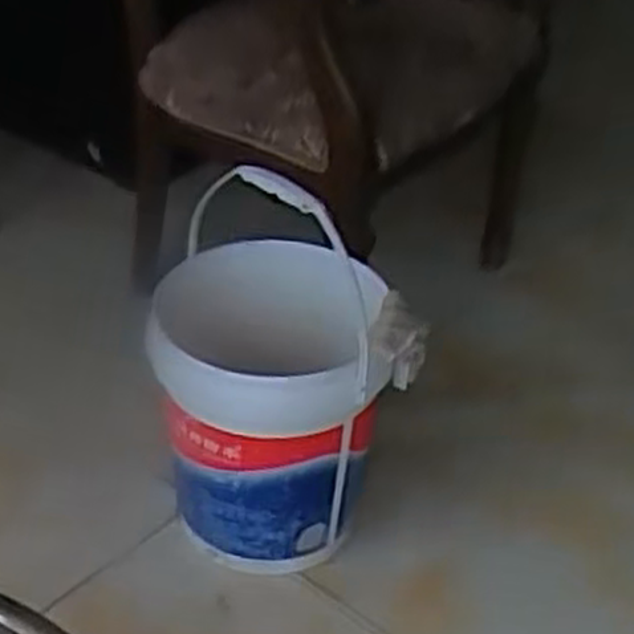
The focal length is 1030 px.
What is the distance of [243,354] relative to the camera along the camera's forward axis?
57.93 inches

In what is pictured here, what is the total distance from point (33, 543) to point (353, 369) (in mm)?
543

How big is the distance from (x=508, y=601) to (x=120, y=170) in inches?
60.95

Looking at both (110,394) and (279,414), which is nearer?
(279,414)

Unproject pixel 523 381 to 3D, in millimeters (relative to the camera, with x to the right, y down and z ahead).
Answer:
(347, 113, 1790)

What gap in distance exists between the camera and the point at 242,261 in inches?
55.36

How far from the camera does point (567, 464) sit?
5.350ft

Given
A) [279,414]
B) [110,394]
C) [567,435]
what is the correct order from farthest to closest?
[567,435], [110,394], [279,414]

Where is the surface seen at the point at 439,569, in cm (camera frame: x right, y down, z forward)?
(16.7, 34.3, 138.6)

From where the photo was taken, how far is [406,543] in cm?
142.8

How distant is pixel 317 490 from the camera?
1.304 meters

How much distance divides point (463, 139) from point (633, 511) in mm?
630

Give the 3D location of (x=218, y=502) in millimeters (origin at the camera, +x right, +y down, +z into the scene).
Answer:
(-126, 236, 1297)

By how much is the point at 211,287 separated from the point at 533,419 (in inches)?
25.65

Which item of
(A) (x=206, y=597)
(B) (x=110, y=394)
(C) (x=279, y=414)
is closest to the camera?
(C) (x=279, y=414)

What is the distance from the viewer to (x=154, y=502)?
1.435 meters

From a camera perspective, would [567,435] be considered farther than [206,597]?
Yes

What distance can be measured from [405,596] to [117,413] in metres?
0.505

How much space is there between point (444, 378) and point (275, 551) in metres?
0.539

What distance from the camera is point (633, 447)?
1.694 meters

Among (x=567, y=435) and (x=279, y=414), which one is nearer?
(x=279, y=414)

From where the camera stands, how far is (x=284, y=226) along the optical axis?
1.356m

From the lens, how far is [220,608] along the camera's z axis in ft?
4.407
